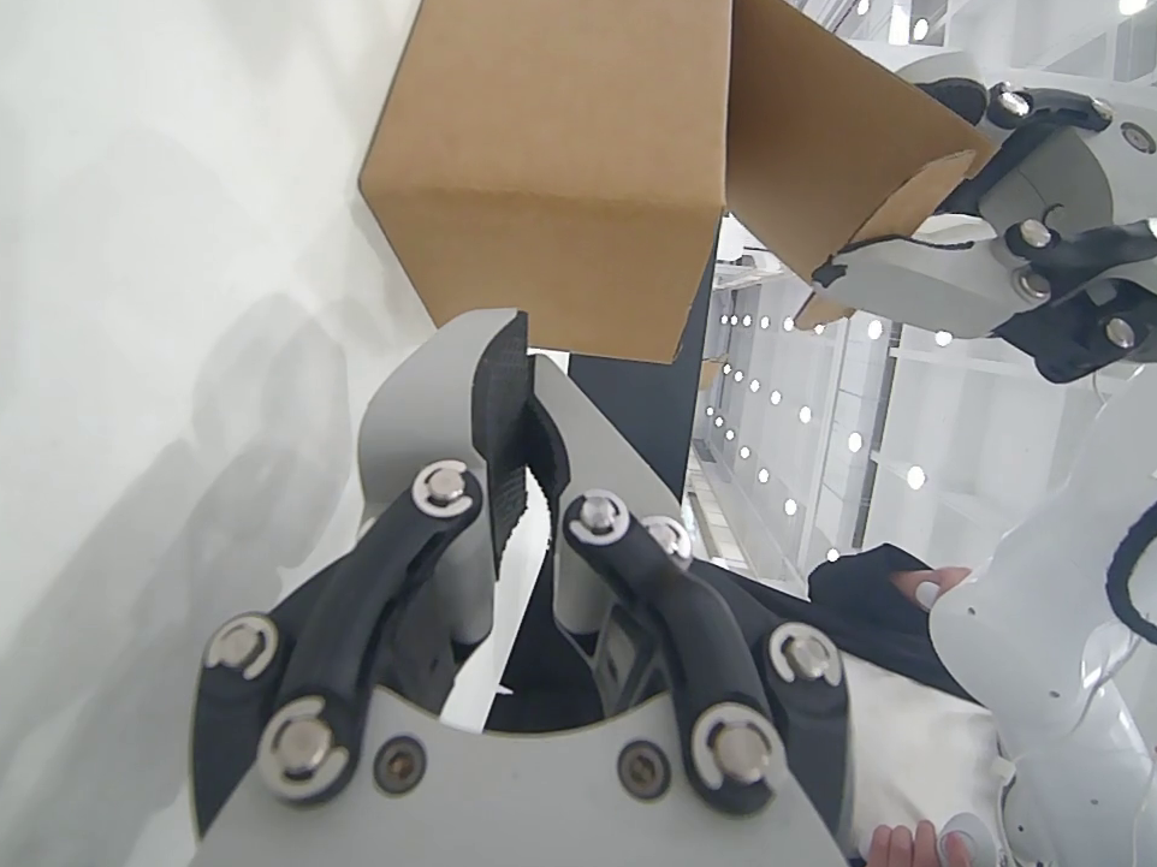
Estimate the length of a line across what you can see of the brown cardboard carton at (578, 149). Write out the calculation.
Physical size ≈ 13.6 cm
Opposite edges: (379, 123), (939, 198)
Size in the image = √((939 − 379)² + (198 − 123)²) = 565 px
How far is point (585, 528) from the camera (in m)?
0.08
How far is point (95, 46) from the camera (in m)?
0.06
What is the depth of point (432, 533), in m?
0.08
